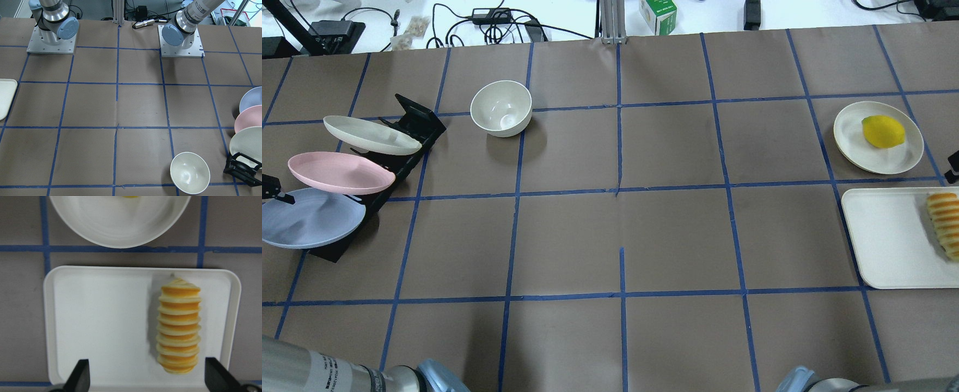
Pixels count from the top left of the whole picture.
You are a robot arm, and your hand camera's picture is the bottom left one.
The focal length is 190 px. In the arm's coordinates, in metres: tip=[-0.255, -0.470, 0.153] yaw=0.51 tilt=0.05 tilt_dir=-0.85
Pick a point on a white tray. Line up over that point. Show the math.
White tray: pixel (102, 326)
Where the gripper would land: (138, 313)
Offset right in the picture ≈ -0.059 m
Offset up in the picture ≈ -0.021 m
Picture right, in the arm's axes = (cos(yaw), sin(yaw)) = (cos(0.51), sin(0.51)) = (0.873, 0.488)
Picture up, in the arm's axes = (-sin(yaw), cos(yaw)) = (-0.488, 0.873)
Move = offset right × picture right + offset up × picture up = -0.059 × (0.873, 0.488) + (-0.021) × (-0.488, 0.873) = (-0.041, -0.047) m
Target = tip + move = (-0.255, -0.470) + (-0.041, -0.047) = (-0.296, -0.517) m
Distance to move = √((-0.041)² + (-0.047)²) = 0.062 m
Lined up already (within 0.02 m)? 0.062 ≥ 0.02, so no
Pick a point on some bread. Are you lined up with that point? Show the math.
Bread: pixel (179, 324)
Where the gripper would land: (138, 313)
Offset right in the picture ≈ 0.058 m
Offset up in the picture ≈ -0.005 m
Picture right, in the arm's axes = (cos(yaw), sin(yaw)) = (cos(0.51), sin(0.51)) = (0.873, 0.488)
Picture up, in the arm's axes = (-sin(yaw), cos(yaw)) = (-0.488, 0.873)
Move = offset right × picture right + offset up × picture up = 0.058 × (0.873, 0.488) + (-0.005) × (-0.488, 0.873) = (0.053, 0.024) m
Target = tip + move = (-0.255, -0.470) + (0.053, 0.024) = (-0.202, -0.446) m
Distance to move = √(0.053² + 0.024²) = 0.058 m
Lined up (within 0.02 m)? 0.058 ≥ 0.02, so no
